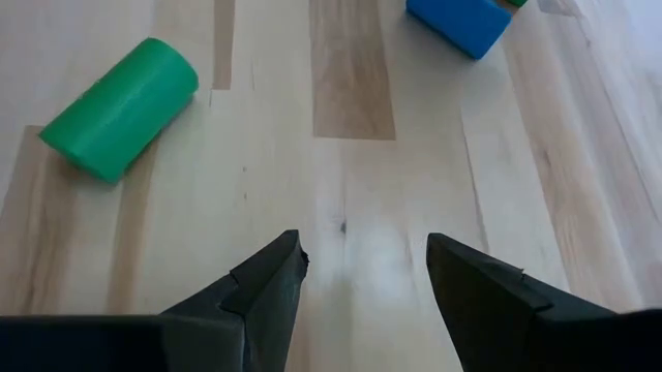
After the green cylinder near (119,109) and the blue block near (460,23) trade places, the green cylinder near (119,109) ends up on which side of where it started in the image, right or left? right
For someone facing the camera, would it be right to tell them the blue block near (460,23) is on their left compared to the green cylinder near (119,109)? yes
